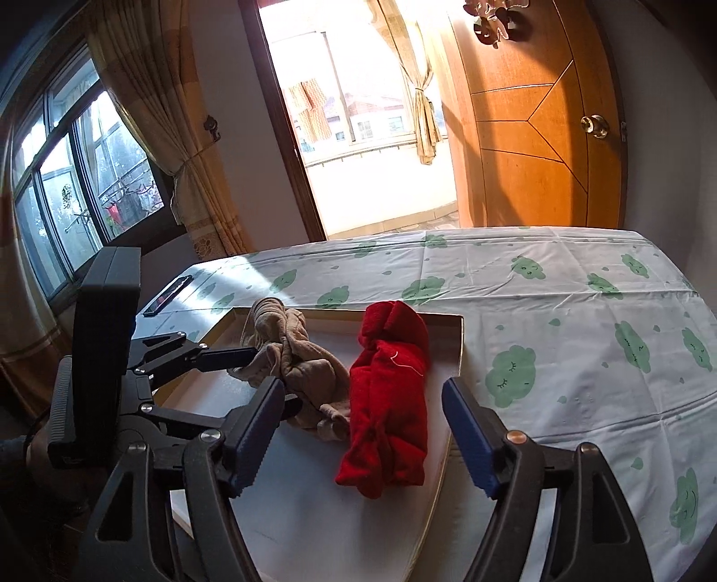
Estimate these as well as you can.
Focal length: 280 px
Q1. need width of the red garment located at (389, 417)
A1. 5.1cm

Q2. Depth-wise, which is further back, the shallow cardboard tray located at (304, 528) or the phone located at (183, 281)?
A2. the phone

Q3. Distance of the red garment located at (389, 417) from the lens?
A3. 15.6cm

